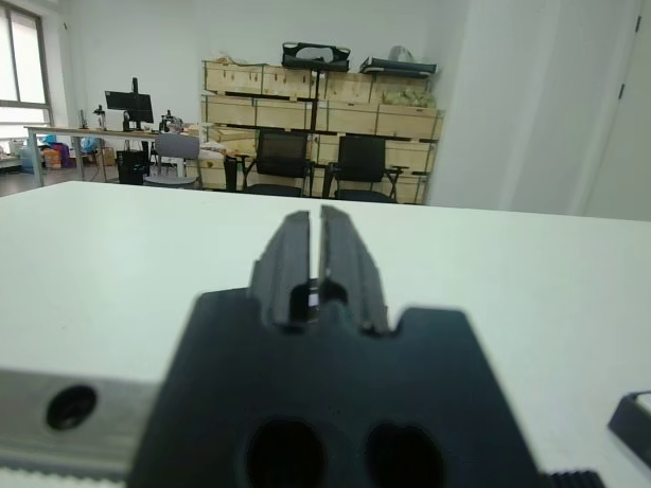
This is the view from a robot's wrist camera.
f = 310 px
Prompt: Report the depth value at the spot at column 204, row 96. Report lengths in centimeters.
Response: about 248.7 cm

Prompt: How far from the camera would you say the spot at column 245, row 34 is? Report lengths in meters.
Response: about 2.752 m

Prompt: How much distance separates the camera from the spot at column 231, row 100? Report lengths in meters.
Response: about 2.489 m

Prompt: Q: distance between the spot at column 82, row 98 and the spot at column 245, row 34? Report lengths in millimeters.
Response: about 2046 mm

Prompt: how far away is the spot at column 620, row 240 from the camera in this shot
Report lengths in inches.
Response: about 20.6 in

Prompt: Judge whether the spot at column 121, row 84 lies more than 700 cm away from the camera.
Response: no

